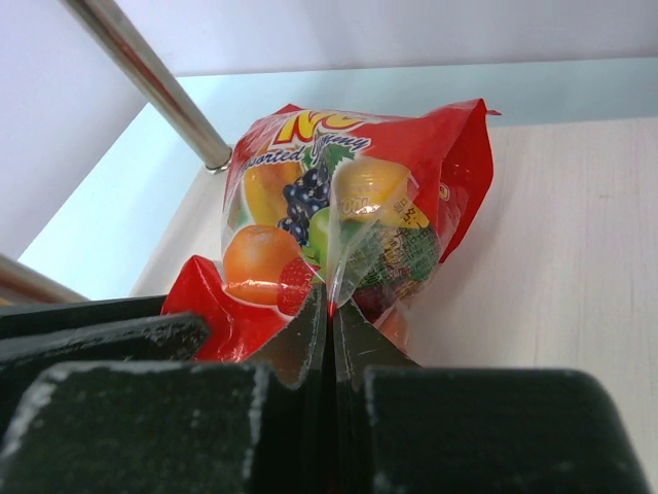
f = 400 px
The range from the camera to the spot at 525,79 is 13.5 in.
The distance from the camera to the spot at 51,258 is 19.3 in.
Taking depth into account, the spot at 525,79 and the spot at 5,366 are 15.4 in apart.
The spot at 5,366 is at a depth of 4.5 in.
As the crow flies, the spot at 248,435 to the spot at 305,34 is 18.7 in.
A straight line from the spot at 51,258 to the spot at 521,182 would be 20.9 in long.
